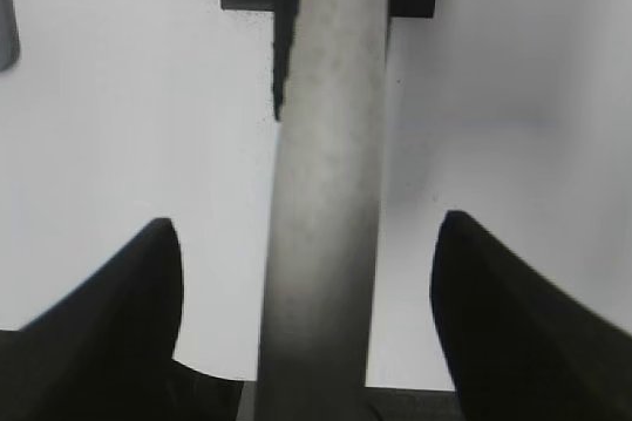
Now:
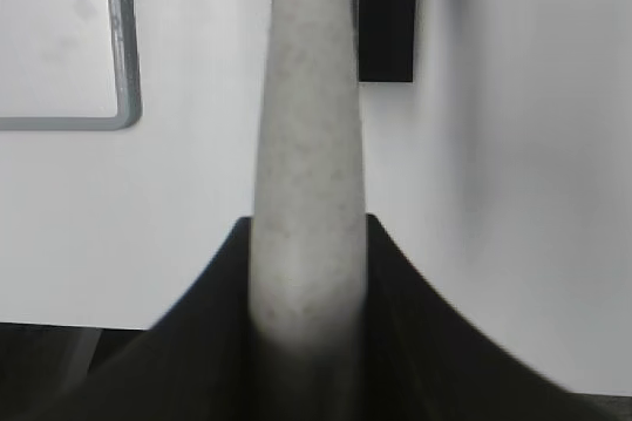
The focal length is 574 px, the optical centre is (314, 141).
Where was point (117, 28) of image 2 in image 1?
out of view
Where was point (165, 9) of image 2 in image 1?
out of view
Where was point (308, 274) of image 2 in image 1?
moved
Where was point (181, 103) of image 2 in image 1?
[80, 40]
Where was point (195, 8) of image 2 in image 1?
out of view
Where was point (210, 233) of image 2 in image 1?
[135, 220]
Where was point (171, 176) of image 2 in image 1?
[73, 144]
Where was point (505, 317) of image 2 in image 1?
hidden
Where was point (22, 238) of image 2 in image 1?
out of view
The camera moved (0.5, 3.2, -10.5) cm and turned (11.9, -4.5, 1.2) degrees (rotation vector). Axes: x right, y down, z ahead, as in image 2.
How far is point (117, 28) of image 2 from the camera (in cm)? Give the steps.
In image 1: out of view, so can't triangulate
Depth: about 32.6 cm
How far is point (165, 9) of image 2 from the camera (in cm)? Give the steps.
In image 1: out of view, so can't triangulate
Depth: about 32.7 cm
